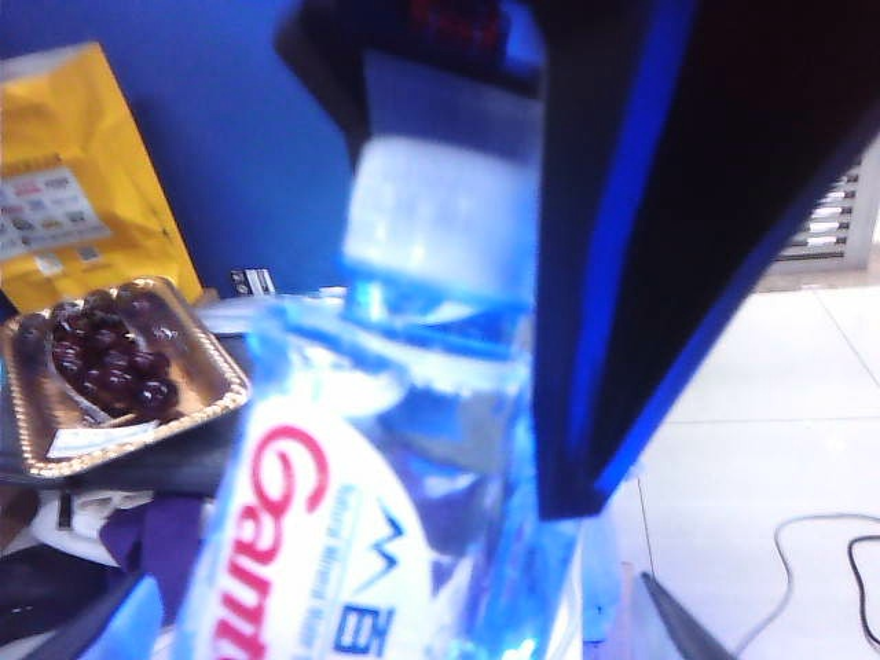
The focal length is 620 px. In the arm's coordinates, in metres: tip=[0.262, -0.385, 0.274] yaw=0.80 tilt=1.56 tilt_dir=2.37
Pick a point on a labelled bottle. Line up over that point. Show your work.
Labelled bottle: at (371, 497)
Going straight down, the gripper lands at: (390, 581)
Gap right in the picture ≈ 0.006 m, ignoring height (the point only appears left of the landing spot because of the viewpoint)
Gap up in the picture ≈ -0.012 m, ignoring height (the point only appears above the landing spot because of the viewpoint)
Picture right, in the arm's axes = (cos(yaw), sin(yaw)) = (cos(0.80), sin(0.80)) = (0.697, 0.717)
Picture up, in the arm's axes = (-sin(yaw), cos(yaw)) = (-0.717, 0.697)
Move = gap right × picture right + gap up × picture up = 0.006 × (0.697, 0.717) + (-0.012) × (-0.717, 0.697) = (0.013, -0.004) m
New position = tip + move = (0.262, -0.385) + (0.013, -0.004) = (0.275, -0.389) m
Length of the move = √(0.013² + (-0.004)²) = 0.014 m
Already lined up (within 0.02 m)? 0.014 < 0.02, so yes
